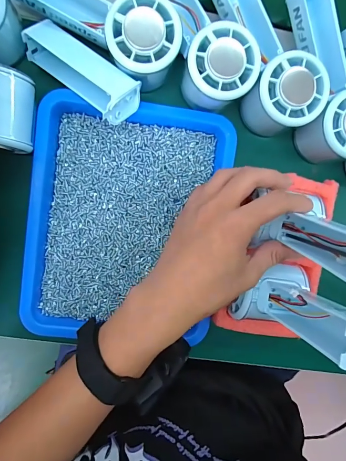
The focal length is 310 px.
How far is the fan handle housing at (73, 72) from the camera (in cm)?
25.3
